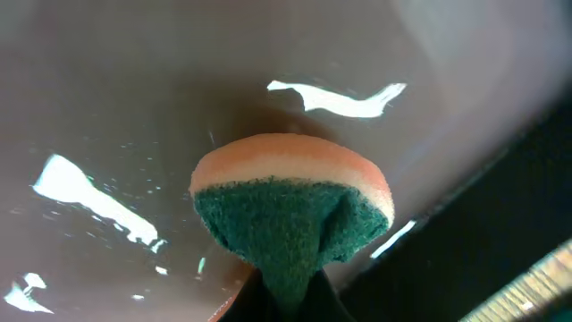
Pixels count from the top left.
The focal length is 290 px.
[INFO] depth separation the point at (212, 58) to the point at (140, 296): 1.2 inches
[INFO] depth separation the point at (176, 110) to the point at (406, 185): 1.1 inches
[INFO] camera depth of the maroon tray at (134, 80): 3.4 inches
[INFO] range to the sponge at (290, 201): 3.0 inches
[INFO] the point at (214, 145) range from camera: 3.8 inches
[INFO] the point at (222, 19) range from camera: 3.3 inches
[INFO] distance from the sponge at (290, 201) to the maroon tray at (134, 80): 2.3 inches
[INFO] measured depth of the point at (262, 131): 3.9 inches
